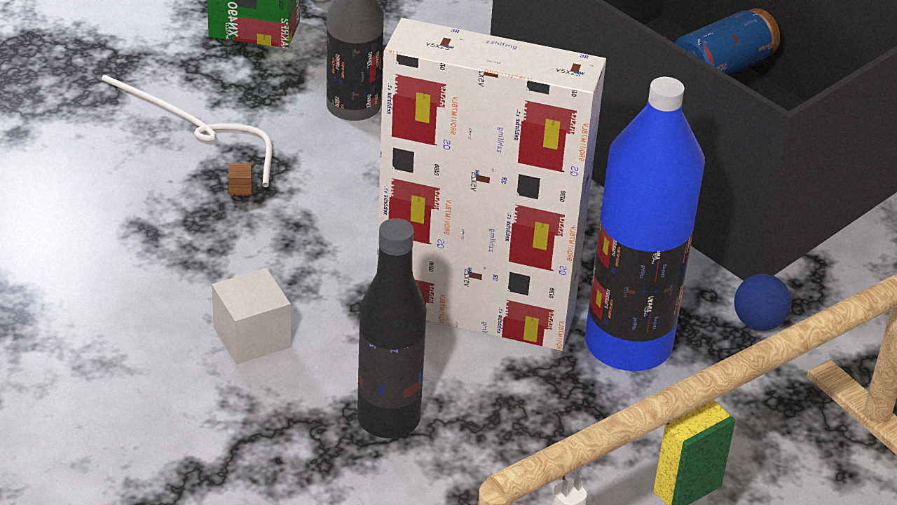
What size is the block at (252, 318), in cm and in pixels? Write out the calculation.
Real size ≈ 8.0 cm
Endpoints: (240, 276), (264, 355)
Size in pixels = √((264 − 240)² + (355 − 276)²) = 83 px
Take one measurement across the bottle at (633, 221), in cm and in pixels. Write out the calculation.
Real size ≈ 8.6 cm
Endpoints: (601, 216), (693, 231)
Size in pixels = √((693 − 601)² + (231 − 216)²) = 93 px
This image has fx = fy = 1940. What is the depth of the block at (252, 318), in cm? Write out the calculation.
Depth = focal length × real size / size in pixels = 1940 × 8.0 / 83 = 187.0 cm
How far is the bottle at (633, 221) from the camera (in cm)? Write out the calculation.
Depth = focal length × real size / size in pixels = 1940 × 8.6 / 93 = 179.4 cm
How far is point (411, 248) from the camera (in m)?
1.687
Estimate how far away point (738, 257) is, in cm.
199.2
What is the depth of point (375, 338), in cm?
173.1
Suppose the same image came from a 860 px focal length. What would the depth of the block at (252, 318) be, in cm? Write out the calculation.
Depth = focal length × real size / size in pixels = 860 × 8.0 / 83 = 82.9 cm
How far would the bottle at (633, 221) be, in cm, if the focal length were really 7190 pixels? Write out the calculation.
Depth = focal length × real size / size in pixels = 7190 × 8.6 / 93 = 664.9 cm
